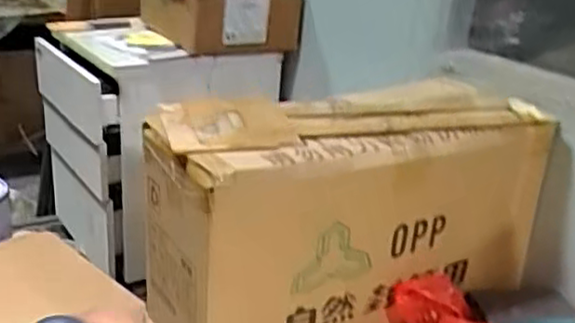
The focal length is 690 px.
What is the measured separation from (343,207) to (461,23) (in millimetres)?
472

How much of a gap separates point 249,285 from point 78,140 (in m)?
0.886

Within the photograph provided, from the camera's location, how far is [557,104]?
0.980 m

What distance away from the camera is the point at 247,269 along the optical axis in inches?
30.91

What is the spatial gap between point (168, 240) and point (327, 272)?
19.7cm

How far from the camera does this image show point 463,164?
0.859 metres

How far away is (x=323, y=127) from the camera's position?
85.9 cm

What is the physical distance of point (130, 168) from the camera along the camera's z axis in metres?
1.387

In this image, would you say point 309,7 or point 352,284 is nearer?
point 352,284

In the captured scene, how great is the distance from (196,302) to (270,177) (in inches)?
7.12

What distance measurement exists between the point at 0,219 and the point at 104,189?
0.792ft

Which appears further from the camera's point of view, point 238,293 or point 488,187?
point 488,187

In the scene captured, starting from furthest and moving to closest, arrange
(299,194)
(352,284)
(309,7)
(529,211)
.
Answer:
(309,7) > (529,211) > (352,284) > (299,194)

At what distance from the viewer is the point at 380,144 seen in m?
0.823

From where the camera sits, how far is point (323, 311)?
84.7cm

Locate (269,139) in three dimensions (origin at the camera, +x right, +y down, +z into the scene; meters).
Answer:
(-0.021, -0.025, 0.785)

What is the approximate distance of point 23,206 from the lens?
92.14 inches

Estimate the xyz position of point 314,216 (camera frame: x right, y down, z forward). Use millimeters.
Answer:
(29, 62, 786)

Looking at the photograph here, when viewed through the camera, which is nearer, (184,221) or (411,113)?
(184,221)

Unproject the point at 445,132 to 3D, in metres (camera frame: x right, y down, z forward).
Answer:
(0.190, -0.034, 0.872)

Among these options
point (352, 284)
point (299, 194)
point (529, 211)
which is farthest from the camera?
point (529, 211)

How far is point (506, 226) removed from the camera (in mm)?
942

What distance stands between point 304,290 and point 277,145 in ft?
0.581
